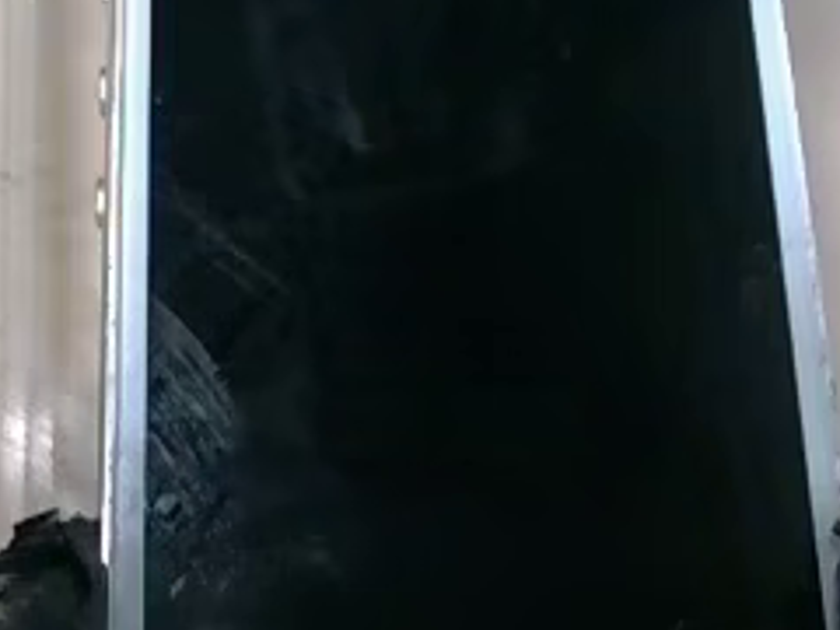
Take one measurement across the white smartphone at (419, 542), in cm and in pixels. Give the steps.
Actual size ≈ 5.3 cm
Edge pixels: (106, 542), (831, 542)
Size in the image = 831 − 106 = 725 px
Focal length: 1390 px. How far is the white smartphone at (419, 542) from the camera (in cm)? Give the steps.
Depth = focal length × actual size ÷ size in the image = 1390 × 5.3 ÷ 725 = 10.2 cm
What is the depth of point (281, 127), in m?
0.11
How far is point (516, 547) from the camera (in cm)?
10.1
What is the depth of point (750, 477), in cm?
10.3
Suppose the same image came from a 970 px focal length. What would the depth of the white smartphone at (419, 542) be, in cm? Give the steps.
Depth = focal length × actual size ÷ size in the image = 970 × 5.3 ÷ 725 = 7.1 cm
